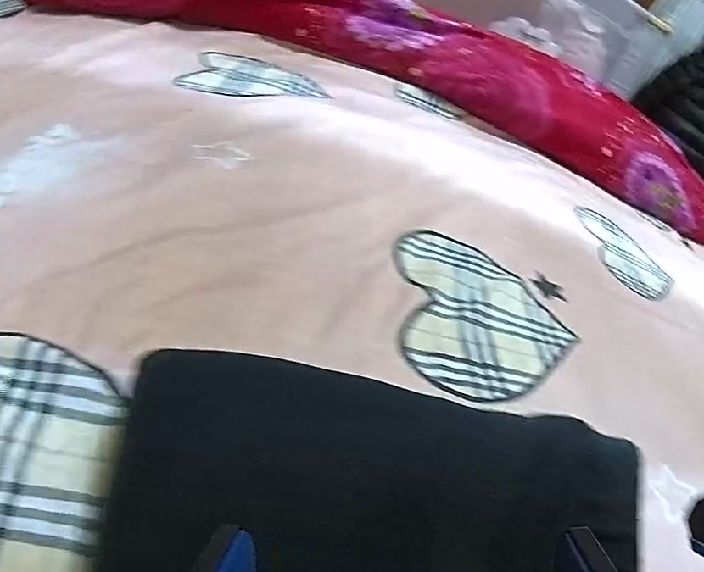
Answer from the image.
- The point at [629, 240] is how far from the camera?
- about 78.3 cm
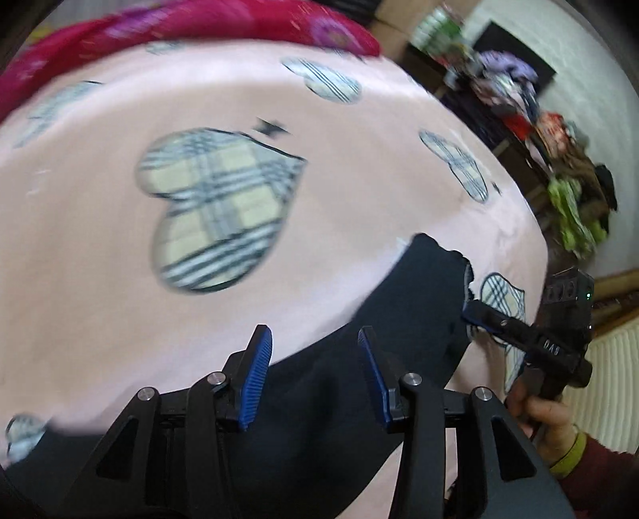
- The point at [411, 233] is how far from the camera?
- about 31.4 cm
